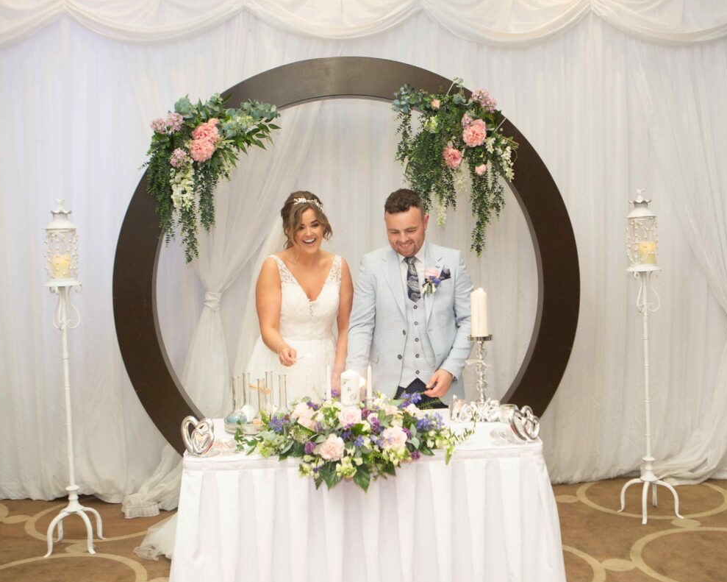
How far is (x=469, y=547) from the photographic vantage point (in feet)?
8.51

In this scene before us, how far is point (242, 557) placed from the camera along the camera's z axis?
2.54 m

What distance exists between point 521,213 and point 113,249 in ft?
7.80

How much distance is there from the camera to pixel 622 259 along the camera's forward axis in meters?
4.63

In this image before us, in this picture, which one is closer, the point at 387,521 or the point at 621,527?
the point at 387,521

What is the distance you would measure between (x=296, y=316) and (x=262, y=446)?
4.70 feet

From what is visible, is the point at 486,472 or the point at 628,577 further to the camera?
the point at 628,577

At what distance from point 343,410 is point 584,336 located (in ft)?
8.48

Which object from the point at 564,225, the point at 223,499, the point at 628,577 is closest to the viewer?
the point at 223,499

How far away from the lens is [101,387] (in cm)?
451

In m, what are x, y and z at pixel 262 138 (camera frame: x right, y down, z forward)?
(-0.56, -0.84, 4.32)

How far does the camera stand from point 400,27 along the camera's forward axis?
4482 millimetres

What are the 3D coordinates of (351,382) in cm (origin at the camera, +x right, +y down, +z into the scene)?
(-4, 31, 260)

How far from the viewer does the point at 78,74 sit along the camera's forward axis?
4.44 meters

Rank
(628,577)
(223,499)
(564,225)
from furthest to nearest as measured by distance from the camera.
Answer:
(564,225)
(628,577)
(223,499)

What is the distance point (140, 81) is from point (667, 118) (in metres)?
3.06

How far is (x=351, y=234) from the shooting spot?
4546 millimetres

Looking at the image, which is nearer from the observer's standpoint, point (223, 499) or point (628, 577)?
point (223, 499)

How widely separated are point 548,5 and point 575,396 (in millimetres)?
2288

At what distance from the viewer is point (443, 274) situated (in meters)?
3.48

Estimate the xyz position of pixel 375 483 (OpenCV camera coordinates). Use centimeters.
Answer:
(4, 63, 254)

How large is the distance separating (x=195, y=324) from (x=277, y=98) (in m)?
1.41

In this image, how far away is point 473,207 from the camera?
4.12 m
